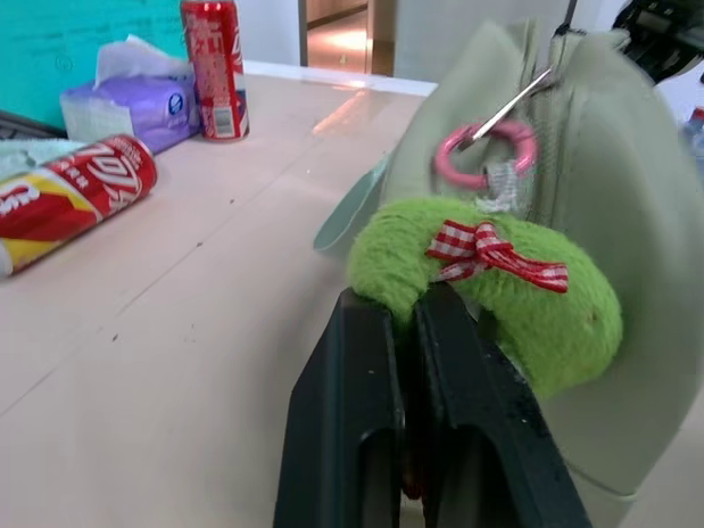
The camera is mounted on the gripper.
(1) How far do you reckon the spot at pixel (398, 300) is from the green plush keychain near (488, 289)? A rough figure will do.
Solution: Roughly 20 mm.
(2) How far does the spot at pixel (626, 139) sit from the spot at pixel (81, 215)? A rough figure will do.
Solution: Roughly 338 mm.
(3) From where the camera stands, is the spot at pixel (81, 215) or the green plush keychain near (488, 289) closer?
Solution: The green plush keychain near (488, 289).
(4) Tell me the distance from the viewpoint to the spot at pixel (571, 156). A rough figure will do.
Solution: Roughly 115 mm.
(5) Is it more than 200 mm from the camera to the spot at pixel (626, 139)?
Solution: No.
(6) Camera distance of the spot at pixel (193, 340)? A rough figure will do.
Solution: Roughly 255 mm.
